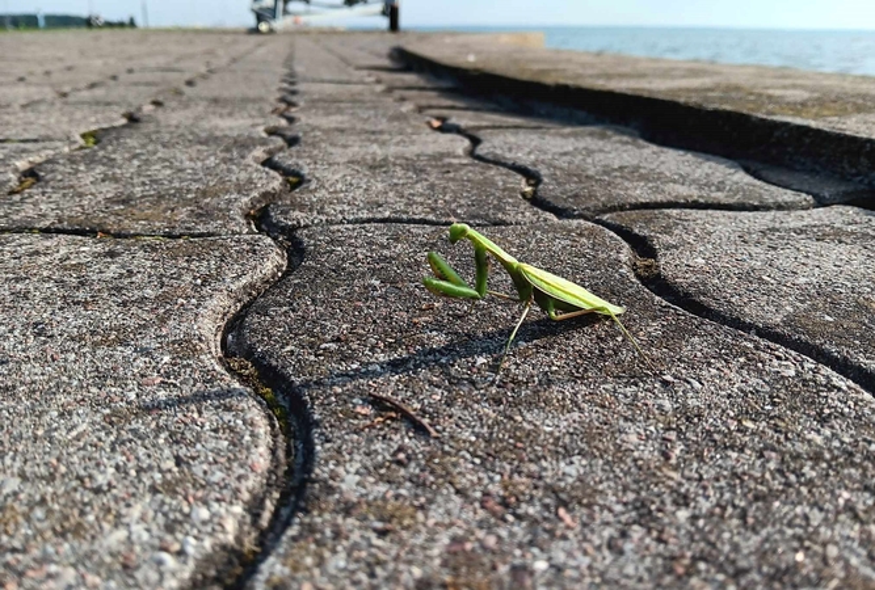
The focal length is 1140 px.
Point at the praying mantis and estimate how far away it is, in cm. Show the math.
Position in the image: (525, 286)
Edges: (428, 255), (651, 365)
Size in the image = sqrt((651 - 428)^2 + (365 - 255)^2) = 249 px
Real size: about 6.2 cm
Distance from the camera = focal length * real size / size in the image = 1140 * 6.2 / 249 = 28.4 cm
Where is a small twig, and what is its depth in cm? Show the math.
Position in the image: (406, 413)
Edges: (367, 393), (440, 435)
Size in the image = sqrt((440 - 367)^2 + (435 - 393)^2) = 84 px
Real size: about 1.8 cm
Distance from the camera = focal length * real size / size in the image = 1140 * 1.8 / 84 = 24.4 cm
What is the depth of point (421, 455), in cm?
23.7
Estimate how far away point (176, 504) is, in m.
0.22
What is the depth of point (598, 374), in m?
0.27
